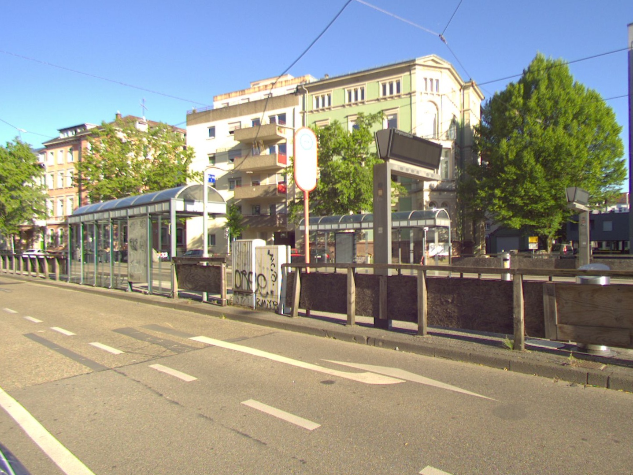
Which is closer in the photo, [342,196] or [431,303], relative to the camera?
[431,303]

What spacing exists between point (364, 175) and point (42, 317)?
24.1 m

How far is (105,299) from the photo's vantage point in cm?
1311

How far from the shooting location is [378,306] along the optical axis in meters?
7.01

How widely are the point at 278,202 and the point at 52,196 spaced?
1516 inches

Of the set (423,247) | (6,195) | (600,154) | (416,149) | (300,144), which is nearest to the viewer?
(416,149)

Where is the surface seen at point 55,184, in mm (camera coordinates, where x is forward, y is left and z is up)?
(63088, 35333, 7015)

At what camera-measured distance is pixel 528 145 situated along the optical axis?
28.5m

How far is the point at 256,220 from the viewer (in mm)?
41839

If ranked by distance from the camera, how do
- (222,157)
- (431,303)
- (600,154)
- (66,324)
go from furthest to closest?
(222,157), (600,154), (66,324), (431,303)

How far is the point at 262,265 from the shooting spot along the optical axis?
9.13 metres

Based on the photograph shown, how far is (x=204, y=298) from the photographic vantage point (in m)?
10.9

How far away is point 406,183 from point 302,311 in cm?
2811

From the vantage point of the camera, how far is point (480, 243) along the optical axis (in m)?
39.5

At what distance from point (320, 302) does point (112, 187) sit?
38.5 meters

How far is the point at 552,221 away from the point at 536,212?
161 cm

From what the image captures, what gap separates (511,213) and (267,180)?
2299 cm

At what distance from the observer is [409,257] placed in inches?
1384

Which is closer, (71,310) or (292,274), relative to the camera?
(292,274)

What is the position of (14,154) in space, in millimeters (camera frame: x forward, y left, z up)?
(59691, 38362, 10331)

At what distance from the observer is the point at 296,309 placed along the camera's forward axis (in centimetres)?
833

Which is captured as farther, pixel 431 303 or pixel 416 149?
pixel 416 149

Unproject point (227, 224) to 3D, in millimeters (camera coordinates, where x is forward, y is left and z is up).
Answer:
(40396, 7933, 1116)
